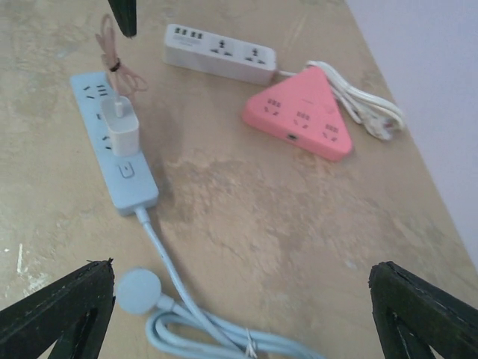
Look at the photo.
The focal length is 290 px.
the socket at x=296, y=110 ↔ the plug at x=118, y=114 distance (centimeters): 22
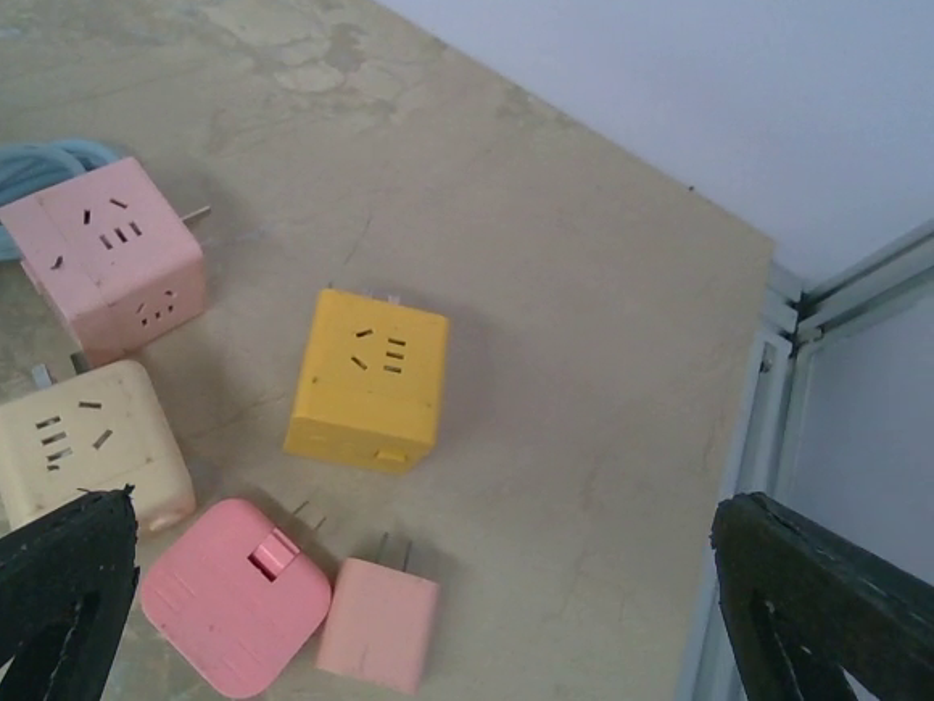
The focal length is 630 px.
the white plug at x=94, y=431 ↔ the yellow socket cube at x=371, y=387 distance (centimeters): 10
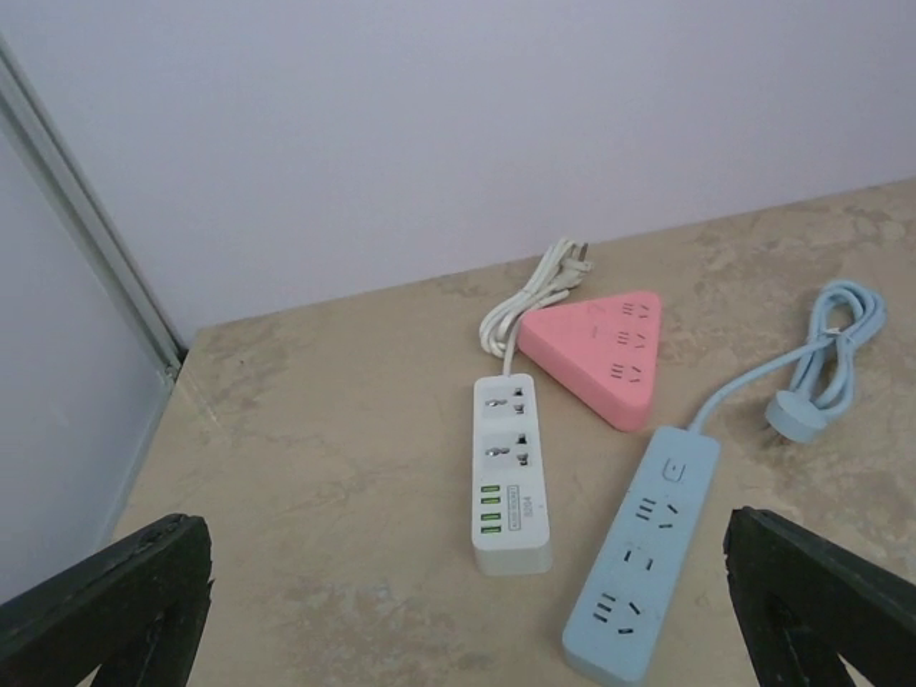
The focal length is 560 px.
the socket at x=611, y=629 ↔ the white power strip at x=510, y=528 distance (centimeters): 8
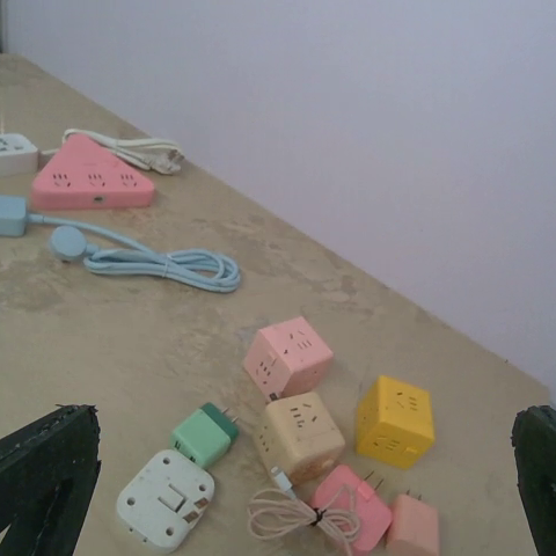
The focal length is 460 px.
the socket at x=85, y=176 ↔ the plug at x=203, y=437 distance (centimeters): 38
